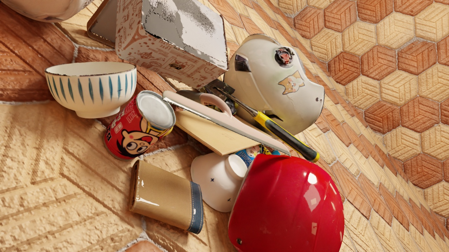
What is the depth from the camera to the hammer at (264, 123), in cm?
66.6
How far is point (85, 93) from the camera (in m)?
0.42
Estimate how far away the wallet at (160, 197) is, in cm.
47.1
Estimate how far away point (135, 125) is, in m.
0.43
